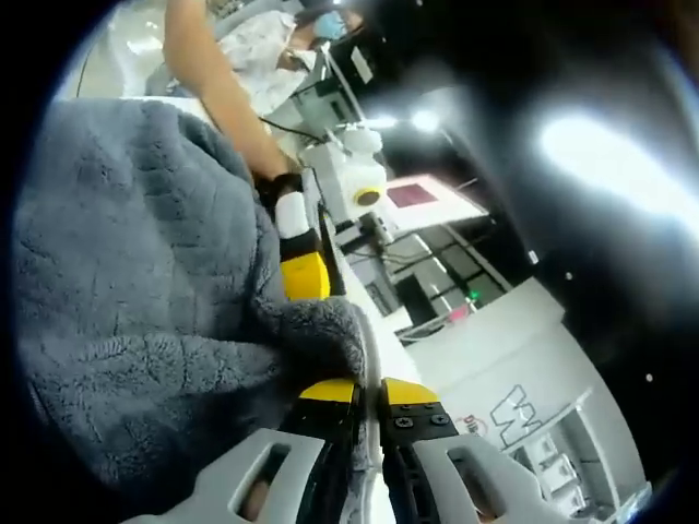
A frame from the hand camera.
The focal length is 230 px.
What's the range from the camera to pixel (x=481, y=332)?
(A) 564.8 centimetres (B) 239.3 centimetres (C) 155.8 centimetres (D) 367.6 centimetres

B

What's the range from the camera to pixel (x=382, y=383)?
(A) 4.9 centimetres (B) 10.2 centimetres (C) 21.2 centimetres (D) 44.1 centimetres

B

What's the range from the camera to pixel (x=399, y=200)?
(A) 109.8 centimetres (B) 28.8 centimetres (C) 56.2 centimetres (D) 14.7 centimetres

C

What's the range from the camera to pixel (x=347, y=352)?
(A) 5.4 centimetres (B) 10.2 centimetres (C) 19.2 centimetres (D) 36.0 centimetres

B

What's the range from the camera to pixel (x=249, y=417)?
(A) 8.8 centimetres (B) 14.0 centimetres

A

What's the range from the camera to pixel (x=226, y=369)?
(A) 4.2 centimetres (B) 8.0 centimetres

B

